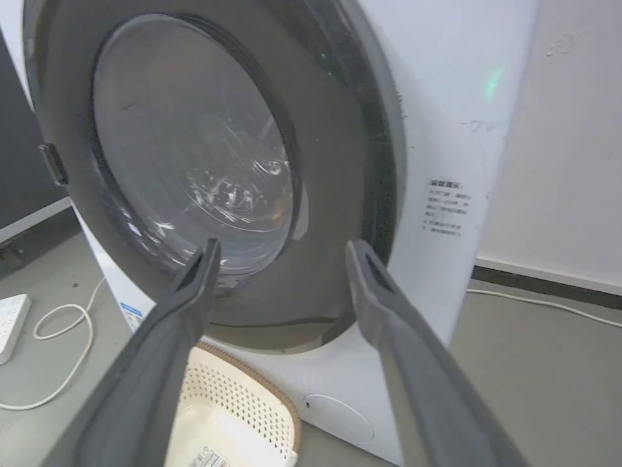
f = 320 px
- Which is closer: the point at (250,272), the point at (460,37)?
- The point at (460,37), I think.
- Which is closer: the point at (375,139), the point at (443,170)?
- The point at (375,139), I think.
- Which is closer: the point at (102,335), the point at (41,19)?
- The point at (41,19), I think.
- Range to the point at (576,82)? A rough figure will do.
- 62 centimetres or so.
- Say how far the point at (102,335) is from the point at (375,139). A rough figure will do.
- Best guess: 84 centimetres.
- Distance between the point at (250,272) and the point at (460,37) please
A rough figure will do.
- Around 30 centimetres, point to point.
